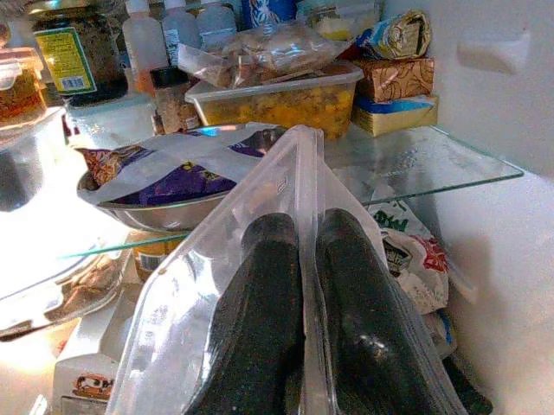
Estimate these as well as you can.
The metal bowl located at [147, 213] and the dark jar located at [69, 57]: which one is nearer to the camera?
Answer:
the metal bowl
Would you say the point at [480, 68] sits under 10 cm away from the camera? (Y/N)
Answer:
N
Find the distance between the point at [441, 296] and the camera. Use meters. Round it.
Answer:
roughly 0.32 m
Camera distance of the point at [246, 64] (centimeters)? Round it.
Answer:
roughly 34 cm
